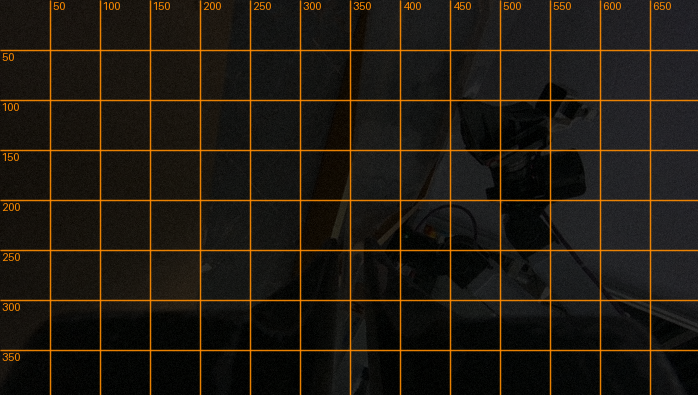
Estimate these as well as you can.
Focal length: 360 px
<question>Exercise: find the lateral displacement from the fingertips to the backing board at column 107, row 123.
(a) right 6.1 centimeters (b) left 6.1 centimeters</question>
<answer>(b)</answer>
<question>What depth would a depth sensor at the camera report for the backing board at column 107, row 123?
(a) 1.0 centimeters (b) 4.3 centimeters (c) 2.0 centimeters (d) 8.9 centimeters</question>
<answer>(d)</answer>
